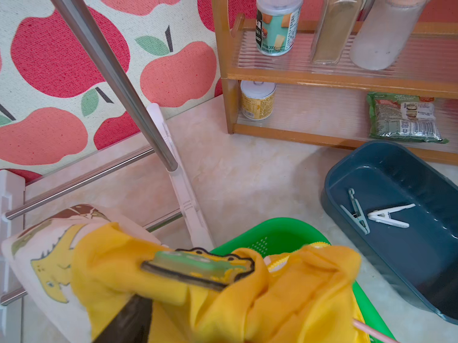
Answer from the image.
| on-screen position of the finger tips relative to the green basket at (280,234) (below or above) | below |
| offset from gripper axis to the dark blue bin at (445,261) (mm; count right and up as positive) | 360, -169 |
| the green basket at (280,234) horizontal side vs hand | right |
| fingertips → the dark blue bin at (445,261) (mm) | 434 |
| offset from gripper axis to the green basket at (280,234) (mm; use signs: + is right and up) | 90, -114 |
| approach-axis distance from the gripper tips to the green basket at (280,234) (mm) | 168 |
